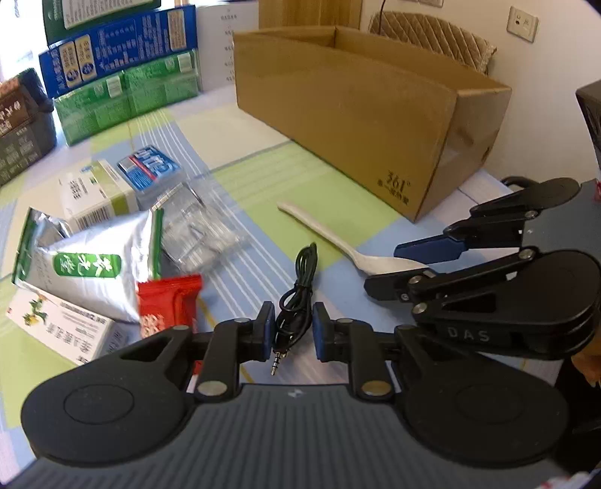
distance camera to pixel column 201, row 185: 280 millimetres.
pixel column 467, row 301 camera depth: 96 millimetres.
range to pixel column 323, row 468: 38 millimetres.
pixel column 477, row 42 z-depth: 482 millimetres.
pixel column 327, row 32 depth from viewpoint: 401 millimetres.
